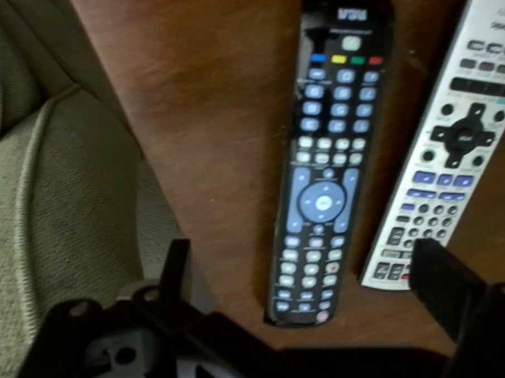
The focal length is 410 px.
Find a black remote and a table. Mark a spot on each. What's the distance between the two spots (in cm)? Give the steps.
Black remote: pixel (328, 164), depth ≈ 23.2 cm
Table: pixel (218, 164), depth ≈ 24.9 cm
Difference in the image plane ≈ 6.3 cm
Depth difference = 24.9 - 23.2 = 1.7 cm
Straight-line distance = √(difference in the image plane² + depth difference²) = √(6.3² + 1.7²) = 6.5 cm
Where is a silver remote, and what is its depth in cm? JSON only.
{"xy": [450, 164], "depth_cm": 24.9}
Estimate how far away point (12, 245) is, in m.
0.268
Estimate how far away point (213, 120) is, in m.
0.236
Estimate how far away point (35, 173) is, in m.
0.323
